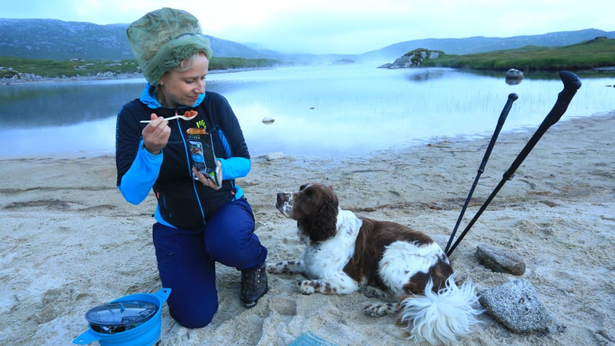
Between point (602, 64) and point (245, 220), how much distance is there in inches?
1534

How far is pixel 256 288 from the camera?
3.15m

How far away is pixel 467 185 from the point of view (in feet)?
20.4

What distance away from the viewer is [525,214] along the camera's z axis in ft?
16.2

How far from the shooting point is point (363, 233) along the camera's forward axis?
3.50 m

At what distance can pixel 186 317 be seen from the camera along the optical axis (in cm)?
280

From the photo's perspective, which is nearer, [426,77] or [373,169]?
[373,169]

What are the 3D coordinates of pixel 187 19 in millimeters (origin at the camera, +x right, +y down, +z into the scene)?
(-941, -1206, 2869)

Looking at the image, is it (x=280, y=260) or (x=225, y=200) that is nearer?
(x=225, y=200)

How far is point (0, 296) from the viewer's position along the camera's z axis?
10.8 feet

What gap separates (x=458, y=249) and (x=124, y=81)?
39.5 meters

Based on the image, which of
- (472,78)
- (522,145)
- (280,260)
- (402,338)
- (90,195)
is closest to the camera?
(402,338)

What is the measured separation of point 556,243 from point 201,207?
12.6 ft

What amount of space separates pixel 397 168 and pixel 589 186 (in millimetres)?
3103

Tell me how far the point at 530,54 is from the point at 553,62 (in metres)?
13.0

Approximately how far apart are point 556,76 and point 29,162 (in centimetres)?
3110

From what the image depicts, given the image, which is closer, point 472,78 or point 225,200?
point 225,200

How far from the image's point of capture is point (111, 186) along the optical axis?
6656 millimetres

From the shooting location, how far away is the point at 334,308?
3064 millimetres

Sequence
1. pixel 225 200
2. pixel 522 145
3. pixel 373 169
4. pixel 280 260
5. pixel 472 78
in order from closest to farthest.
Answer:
pixel 225 200 → pixel 280 260 → pixel 373 169 → pixel 522 145 → pixel 472 78

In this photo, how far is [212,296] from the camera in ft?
9.84

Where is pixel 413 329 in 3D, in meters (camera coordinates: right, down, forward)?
(0.79, 1.16, 2.72)

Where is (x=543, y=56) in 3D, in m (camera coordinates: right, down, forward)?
(24.85, -12.30, 38.47)
